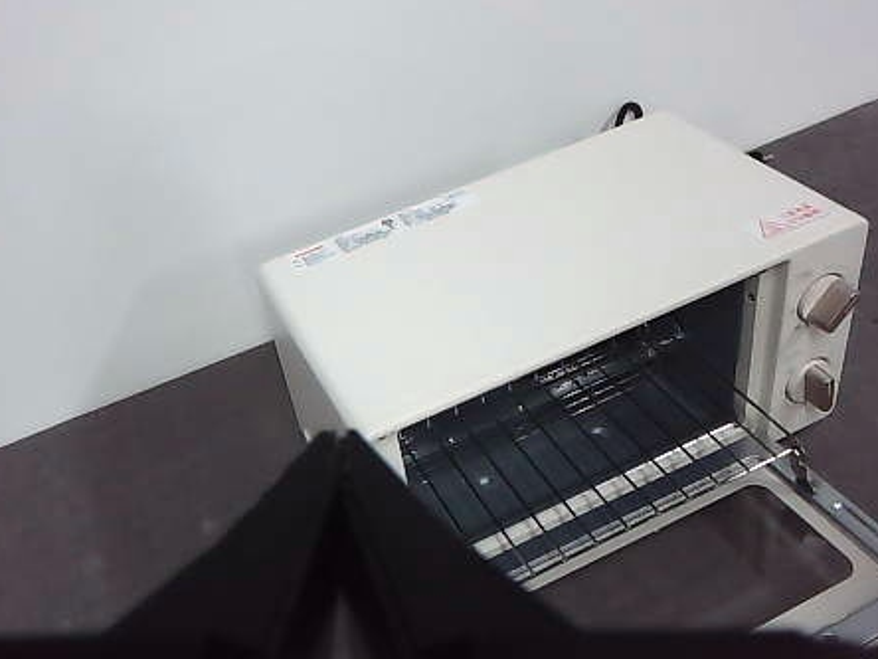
Camera-to-cream-white oven range?
Answer:
Approx. 21.1 inches
